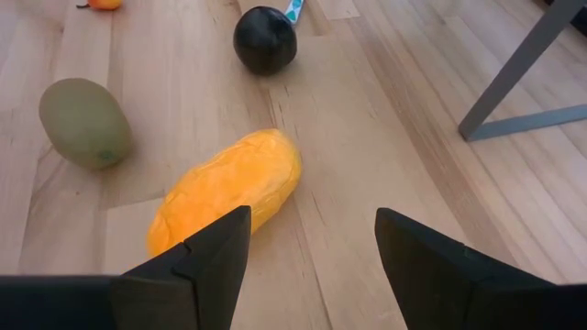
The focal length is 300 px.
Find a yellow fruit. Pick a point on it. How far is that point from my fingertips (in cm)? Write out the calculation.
Where the fingertips would meet: at (320, 217), depth ≈ 10.9 cm
Yellow fruit: at (229, 187), depth ≈ 17.0 cm
Ahead = object depth - fingertip depth = 17.0 - 10.9 = 6.1 cm
Right of the fingertips ≈ -4.6 cm
Down from the fingertips ≈ -0.7 cm
Straight-line distance = sqrt(ahead^2 + right^2 + down^2) = sqrt(6.1^2 + (-4.6)^2 + (-0.7)^2) = 7.7 cm
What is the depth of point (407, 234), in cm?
8.2
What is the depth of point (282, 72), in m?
0.289
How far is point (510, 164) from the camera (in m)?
0.247
